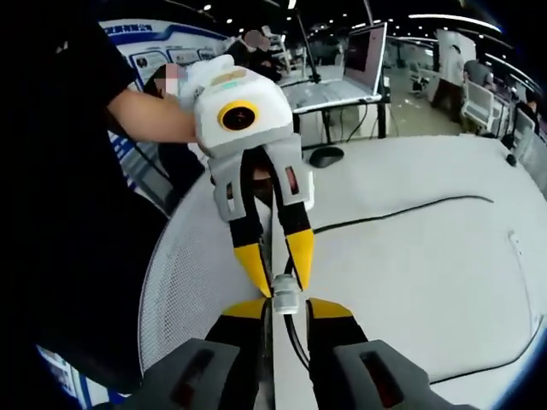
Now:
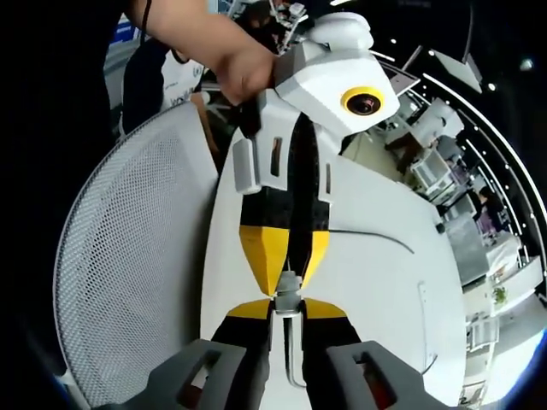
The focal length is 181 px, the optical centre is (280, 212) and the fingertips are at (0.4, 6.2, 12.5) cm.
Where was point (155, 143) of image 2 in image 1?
[197, 207]
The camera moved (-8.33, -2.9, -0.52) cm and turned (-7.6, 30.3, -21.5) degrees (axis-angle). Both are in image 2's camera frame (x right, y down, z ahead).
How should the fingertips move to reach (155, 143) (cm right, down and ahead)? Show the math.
Match in image 1: (197, 207)
Lens distortion: too large to triangulate
Depth by eye ≈ 17.4 cm
Right of the camera ≈ -15.6 cm
Down from the camera ≈ -8.6 cm
From the fingertips = (right, down, depth) - fingertips = (-15.6, -8.6, 17.4) - (0.4, 6.2, 12.5) = (-16.0, -14.8, 4.9) cm
If I closed now, would that point be between the fingertips? no
